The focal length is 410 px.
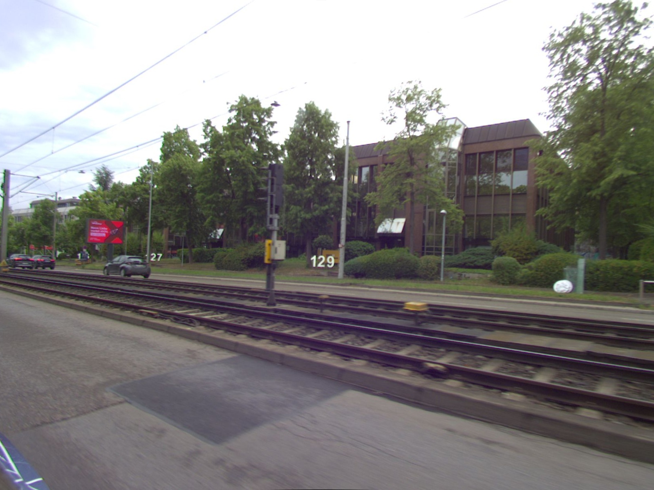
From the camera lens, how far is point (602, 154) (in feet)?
67.4

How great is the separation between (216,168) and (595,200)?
2845 centimetres

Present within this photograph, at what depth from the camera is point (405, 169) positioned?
93.3ft

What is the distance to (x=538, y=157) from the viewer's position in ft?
83.3

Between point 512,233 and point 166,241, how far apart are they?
5376 cm

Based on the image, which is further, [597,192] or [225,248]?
[225,248]

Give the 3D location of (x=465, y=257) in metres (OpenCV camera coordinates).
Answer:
(9.62, 0.80, 28.42)

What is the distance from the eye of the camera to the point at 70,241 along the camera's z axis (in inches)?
2054

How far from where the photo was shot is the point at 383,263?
25790 mm

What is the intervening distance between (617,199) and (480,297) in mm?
10903

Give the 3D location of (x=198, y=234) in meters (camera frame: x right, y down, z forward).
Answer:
(-13.90, -1.13, 43.93)

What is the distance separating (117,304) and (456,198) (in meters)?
25.8

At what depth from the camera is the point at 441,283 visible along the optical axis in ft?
77.8

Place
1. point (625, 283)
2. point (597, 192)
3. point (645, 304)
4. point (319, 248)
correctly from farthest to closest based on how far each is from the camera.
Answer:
point (319, 248) > point (597, 192) > point (625, 283) > point (645, 304)

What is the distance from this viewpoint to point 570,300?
50.4 ft

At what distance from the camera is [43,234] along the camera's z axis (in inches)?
2495

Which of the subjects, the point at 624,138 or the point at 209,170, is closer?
the point at 624,138

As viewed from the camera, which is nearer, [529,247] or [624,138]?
[624,138]

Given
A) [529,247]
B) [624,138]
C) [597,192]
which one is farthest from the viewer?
[529,247]

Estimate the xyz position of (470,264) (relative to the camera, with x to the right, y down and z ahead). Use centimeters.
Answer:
(969, 131, 2757)

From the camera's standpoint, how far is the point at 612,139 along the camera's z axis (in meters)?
19.9

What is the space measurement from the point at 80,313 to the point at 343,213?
23322 mm

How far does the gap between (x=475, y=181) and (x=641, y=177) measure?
40.9 ft
